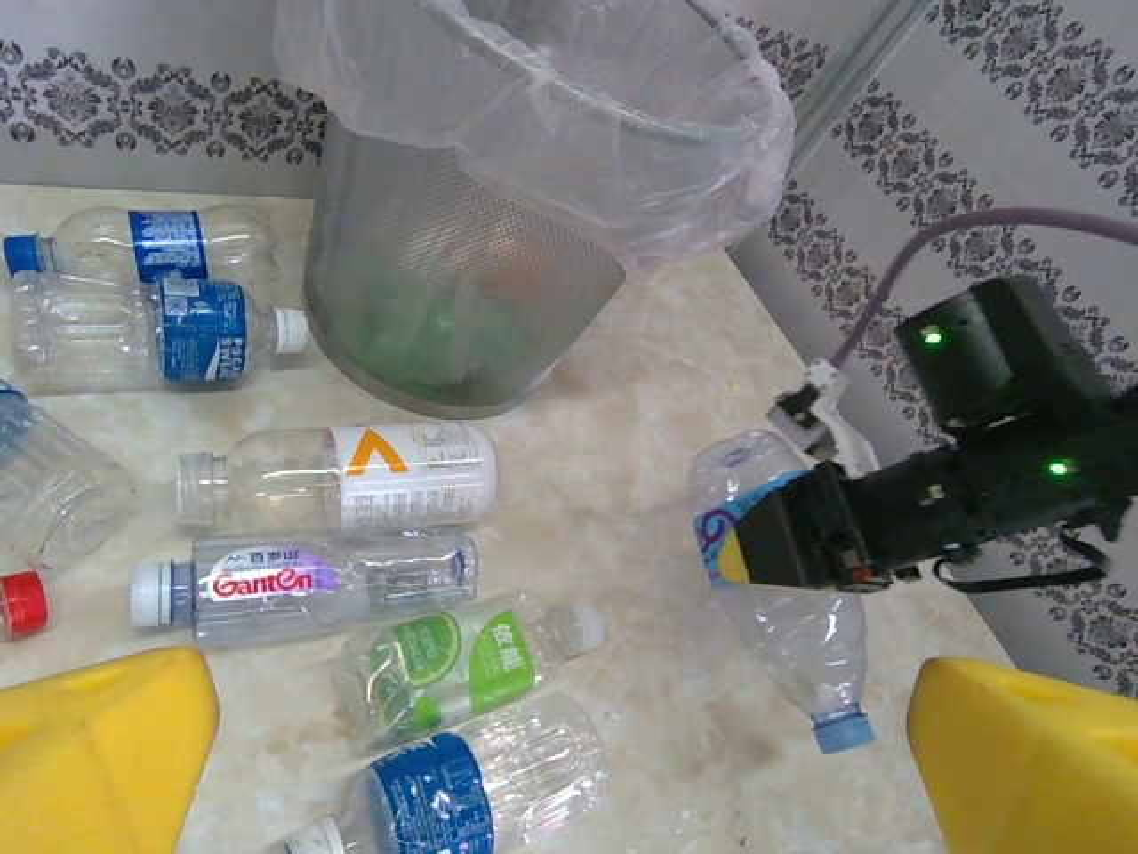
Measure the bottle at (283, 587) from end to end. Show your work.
True size: about 17.9 cm
Edge pixels: (131, 596), (475, 576)
Apparent size = sqrt((475 - 131)^2 + (596 - 576)^2) = 345 px
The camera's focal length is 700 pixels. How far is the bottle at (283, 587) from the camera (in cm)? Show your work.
Depth = focal length * true size / apparent size = 700 * 17.9 / 345 = 36.3 cm
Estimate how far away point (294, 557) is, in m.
0.369
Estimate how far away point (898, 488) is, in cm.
36.5
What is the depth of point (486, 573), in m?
0.477
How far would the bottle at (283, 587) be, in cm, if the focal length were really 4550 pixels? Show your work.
Depth = focal length * true size / apparent size = 4550 * 17.9 / 345 = 236.1 cm
